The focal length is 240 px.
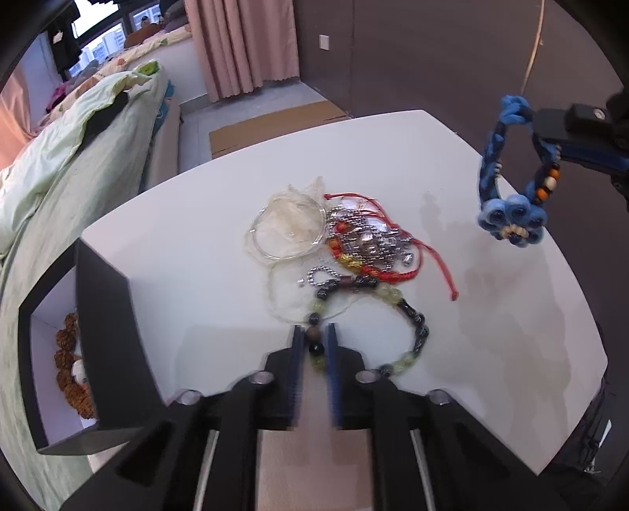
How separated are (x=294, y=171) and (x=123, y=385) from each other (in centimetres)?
19.5

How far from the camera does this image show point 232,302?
14.0 centimetres

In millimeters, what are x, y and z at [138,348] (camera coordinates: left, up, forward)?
(116, -52, 123)

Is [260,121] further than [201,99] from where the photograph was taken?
No

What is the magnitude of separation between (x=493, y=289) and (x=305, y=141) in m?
0.207

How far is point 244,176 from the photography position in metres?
0.192

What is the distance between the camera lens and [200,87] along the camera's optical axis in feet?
3.624

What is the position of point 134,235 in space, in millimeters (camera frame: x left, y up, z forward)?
(162, 31, 172)

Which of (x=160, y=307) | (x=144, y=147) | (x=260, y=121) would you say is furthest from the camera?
(x=260, y=121)

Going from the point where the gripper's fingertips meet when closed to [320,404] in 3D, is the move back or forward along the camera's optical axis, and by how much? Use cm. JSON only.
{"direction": "back", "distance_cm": 1.9}

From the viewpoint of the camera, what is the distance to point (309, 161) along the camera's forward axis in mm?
196

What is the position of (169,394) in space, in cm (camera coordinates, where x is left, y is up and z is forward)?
(8.8, -7.6, 11.3)

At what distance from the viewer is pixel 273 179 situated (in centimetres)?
18.8

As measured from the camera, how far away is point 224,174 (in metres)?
0.196

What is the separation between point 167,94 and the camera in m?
0.794

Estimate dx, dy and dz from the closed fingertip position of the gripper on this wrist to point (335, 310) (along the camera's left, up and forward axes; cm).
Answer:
(-1.2, 1.2, 0.5)

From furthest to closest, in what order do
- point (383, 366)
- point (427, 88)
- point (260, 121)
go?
point (260, 121) > point (427, 88) > point (383, 366)

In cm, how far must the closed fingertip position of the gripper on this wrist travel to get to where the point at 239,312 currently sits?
4.6

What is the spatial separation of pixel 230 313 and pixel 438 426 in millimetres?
123

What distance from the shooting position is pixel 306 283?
14.4 centimetres

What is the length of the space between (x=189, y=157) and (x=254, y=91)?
2.519 feet

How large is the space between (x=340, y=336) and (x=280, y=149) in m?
0.176

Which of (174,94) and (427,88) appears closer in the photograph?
(427,88)

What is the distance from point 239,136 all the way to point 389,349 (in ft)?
3.895

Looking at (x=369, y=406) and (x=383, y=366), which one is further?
(x=383, y=366)

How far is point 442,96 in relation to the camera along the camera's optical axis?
495 millimetres

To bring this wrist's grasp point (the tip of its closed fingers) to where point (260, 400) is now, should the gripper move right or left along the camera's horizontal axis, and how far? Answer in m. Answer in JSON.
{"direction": "left", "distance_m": 0.017}
